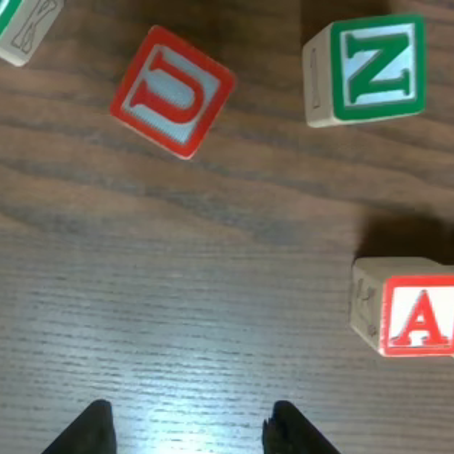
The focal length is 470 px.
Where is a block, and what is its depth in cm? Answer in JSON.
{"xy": [364, 57], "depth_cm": 14.2}
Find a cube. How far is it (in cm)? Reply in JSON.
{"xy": [409, 290], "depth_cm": 16.0}
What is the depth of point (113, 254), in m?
0.185
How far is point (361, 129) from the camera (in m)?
0.177
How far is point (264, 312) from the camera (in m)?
0.191
